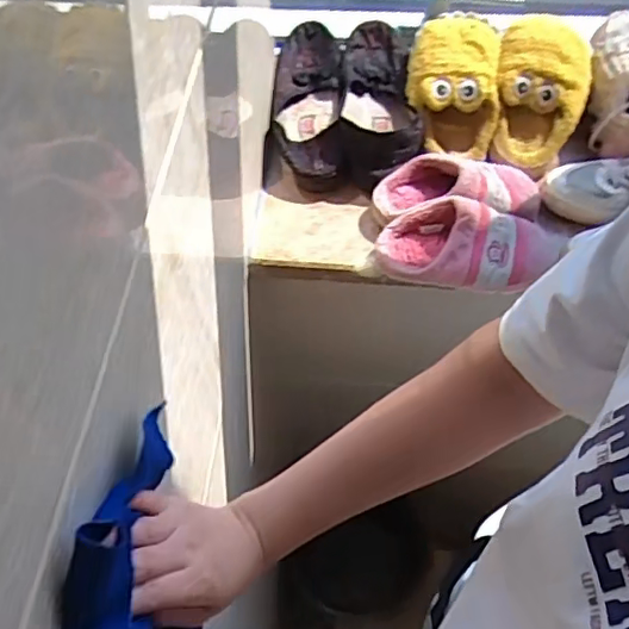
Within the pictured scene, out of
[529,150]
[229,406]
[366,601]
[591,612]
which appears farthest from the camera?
[366,601]

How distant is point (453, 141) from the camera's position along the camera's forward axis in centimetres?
77.6

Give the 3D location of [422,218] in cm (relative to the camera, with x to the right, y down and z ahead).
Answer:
(11.3, -10.1, 70.9)

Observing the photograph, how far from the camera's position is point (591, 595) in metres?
0.264

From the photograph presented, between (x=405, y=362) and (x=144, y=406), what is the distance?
0.647 meters

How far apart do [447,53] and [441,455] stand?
1.624 feet

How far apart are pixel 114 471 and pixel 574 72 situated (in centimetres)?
65.7

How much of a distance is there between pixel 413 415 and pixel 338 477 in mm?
70

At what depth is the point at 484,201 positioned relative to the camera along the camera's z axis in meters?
0.697

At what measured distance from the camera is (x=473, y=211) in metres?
0.682

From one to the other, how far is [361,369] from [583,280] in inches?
25.72

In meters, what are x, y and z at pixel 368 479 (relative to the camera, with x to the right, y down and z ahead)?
(0.039, 0.117, 0.479)

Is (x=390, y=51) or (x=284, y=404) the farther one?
(x=284, y=404)

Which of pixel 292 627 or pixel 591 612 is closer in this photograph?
pixel 591 612

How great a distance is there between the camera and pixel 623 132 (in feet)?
2.422

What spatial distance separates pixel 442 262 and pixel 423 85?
0.220m

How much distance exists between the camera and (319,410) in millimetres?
1042

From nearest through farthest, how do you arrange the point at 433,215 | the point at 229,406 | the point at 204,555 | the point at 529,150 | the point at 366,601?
1. the point at 204,555
2. the point at 433,215
3. the point at 529,150
4. the point at 229,406
5. the point at 366,601

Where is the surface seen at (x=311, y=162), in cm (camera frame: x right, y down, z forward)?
(-0.3, -17.4, 77.4)

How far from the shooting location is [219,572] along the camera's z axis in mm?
424

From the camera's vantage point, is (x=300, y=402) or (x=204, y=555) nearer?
(x=204, y=555)

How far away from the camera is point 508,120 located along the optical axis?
0.765 meters

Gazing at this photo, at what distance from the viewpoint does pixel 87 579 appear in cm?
34.7
